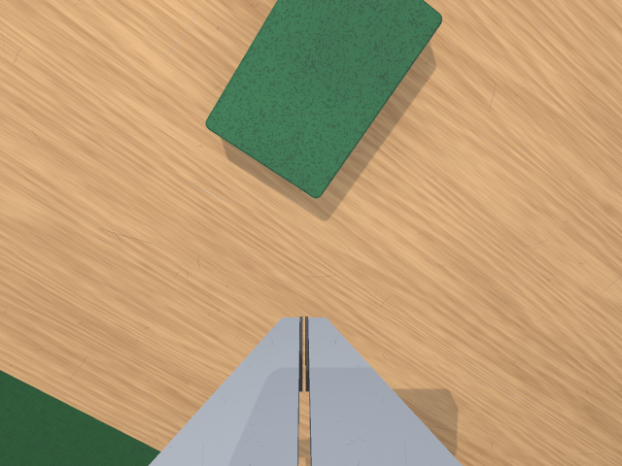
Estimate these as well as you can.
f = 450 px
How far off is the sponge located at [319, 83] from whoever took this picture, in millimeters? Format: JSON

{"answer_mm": 201}

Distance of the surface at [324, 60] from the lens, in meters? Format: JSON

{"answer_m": 0.20}

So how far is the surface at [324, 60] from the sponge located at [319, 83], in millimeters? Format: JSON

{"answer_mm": 10}

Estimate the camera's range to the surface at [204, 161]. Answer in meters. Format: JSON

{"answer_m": 0.24}

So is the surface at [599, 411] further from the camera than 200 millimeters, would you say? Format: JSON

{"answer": true}

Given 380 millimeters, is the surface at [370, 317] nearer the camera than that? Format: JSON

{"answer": true}

